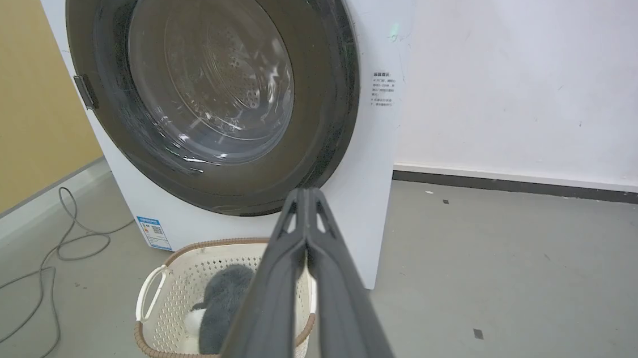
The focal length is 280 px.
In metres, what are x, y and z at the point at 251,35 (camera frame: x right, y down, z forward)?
(-0.102, -0.219, 0.415)

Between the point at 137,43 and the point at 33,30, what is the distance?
76.1cm

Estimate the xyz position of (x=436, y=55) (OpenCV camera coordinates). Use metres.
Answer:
(0.335, -0.357, 0.810)

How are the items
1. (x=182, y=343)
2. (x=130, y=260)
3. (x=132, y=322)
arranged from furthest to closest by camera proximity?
(x=130, y=260)
(x=132, y=322)
(x=182, y=343)

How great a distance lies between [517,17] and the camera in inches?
28.83

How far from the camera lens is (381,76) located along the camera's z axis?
38.0 centimetres

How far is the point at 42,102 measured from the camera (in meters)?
0.864

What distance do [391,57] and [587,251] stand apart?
2.701 ft

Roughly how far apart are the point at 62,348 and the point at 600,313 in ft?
3.842

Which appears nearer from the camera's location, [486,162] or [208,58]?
[208,58]

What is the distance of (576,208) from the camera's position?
90.5 cm

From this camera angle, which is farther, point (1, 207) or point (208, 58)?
point (1, 207)

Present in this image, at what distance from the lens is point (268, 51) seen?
1.383ft

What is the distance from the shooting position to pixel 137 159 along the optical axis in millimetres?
517

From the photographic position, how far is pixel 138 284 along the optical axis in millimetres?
669

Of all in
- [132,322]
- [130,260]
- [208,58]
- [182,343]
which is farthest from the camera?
[130,260]

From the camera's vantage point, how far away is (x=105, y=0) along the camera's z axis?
378 millimetres

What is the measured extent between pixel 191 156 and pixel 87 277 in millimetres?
509

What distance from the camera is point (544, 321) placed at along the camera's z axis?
59.5 centimetres

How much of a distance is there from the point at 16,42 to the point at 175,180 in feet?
2.719

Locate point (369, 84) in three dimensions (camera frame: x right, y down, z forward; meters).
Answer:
(0.070, -0.131, 0.389)

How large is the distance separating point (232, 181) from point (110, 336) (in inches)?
17.75

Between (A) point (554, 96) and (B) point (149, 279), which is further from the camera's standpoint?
(A) point (554, 96)
